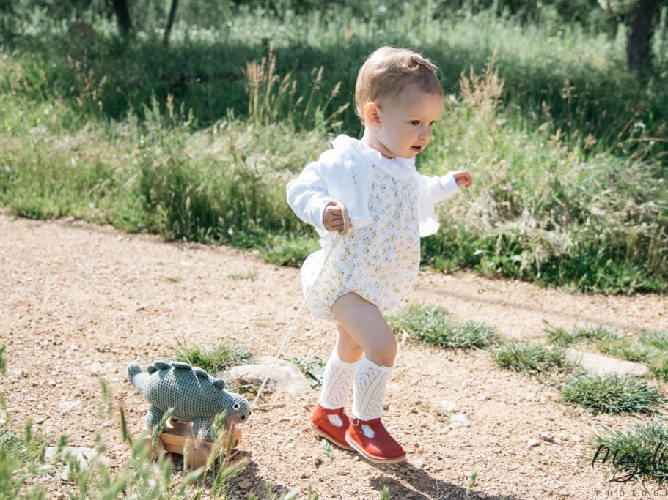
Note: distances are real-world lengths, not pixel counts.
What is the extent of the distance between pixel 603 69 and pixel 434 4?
5914 millimetres

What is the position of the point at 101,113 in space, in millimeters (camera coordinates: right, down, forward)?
(-2335, -1371, 7373)

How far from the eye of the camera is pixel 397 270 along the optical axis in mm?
2694

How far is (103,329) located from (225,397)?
1.55m

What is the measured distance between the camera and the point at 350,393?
10.7ft

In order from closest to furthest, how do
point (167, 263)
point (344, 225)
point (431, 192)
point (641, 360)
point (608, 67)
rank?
point (344, 225)
point (431, 192)
point (641, 360)
point (167, 263)
point (608, 67)

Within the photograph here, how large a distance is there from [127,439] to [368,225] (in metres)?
1.15

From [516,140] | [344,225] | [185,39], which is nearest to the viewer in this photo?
[344,225]

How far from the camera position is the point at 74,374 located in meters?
3.34

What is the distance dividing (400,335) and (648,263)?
7.31 ft

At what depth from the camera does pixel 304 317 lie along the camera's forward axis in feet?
14.1

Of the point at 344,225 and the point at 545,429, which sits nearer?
the point at 344,225

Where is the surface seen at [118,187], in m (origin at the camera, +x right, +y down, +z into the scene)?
(-1.82, -0.53, 6.18)

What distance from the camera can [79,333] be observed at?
379cm

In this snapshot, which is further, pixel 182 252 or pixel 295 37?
pixel 295 37

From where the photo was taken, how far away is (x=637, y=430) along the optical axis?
2961mm

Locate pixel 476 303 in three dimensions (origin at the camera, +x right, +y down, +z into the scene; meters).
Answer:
(0.93, 0.35, 4.74)

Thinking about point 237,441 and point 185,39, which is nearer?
point 237,441

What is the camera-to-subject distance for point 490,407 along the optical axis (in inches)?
133

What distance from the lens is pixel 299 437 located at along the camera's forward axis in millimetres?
3020

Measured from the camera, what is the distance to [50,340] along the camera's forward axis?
3.66 metres

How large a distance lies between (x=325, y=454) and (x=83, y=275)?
251 centimetres

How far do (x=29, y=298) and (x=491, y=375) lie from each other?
259cm
